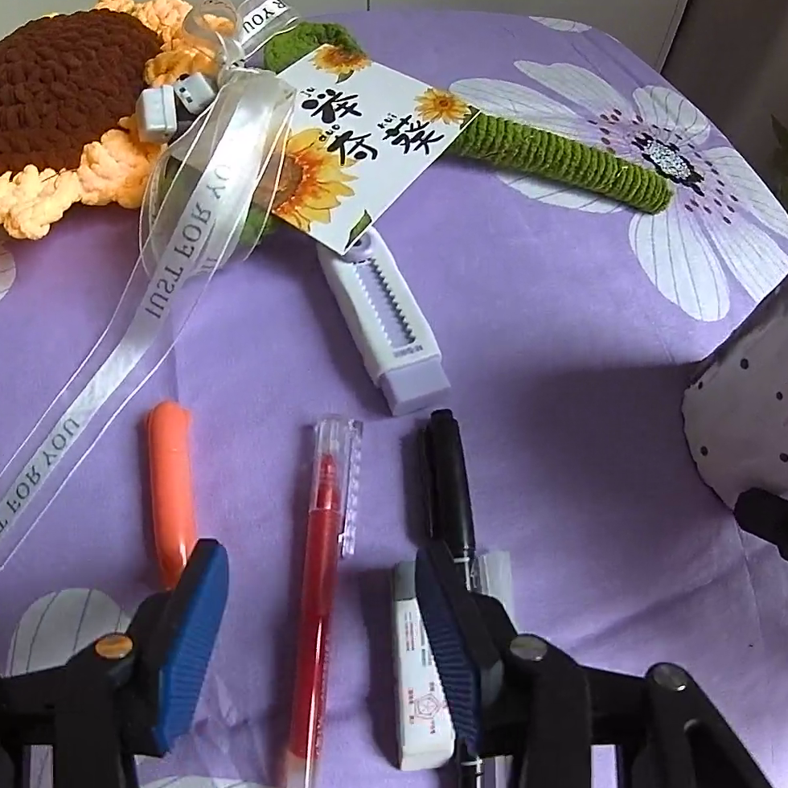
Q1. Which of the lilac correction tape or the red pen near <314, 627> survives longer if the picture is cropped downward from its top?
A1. the red pen

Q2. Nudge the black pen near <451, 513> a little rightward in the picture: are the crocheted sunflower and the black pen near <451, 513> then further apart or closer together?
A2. further apart

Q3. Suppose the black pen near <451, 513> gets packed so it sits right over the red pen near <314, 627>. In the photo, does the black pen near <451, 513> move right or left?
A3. left

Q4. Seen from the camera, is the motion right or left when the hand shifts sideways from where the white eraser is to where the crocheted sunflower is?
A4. left

